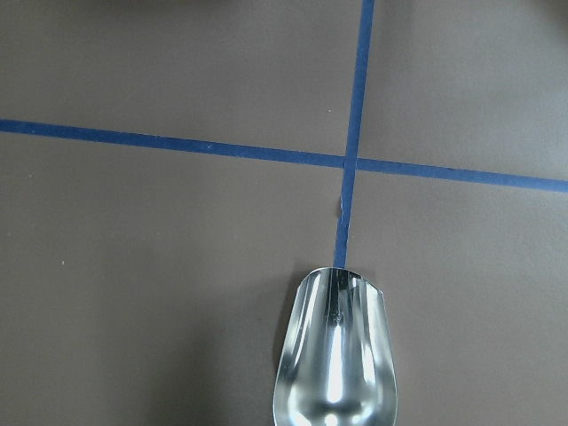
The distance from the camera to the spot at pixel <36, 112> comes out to 32.7 cm.
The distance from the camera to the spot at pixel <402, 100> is 34.9 cm.
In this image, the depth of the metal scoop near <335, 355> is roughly 32.7 cm.
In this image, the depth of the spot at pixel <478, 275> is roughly 35.9 cm.
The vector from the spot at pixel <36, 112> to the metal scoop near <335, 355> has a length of 30.8 cm.
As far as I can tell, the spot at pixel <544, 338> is 36.6 cm from the camera.
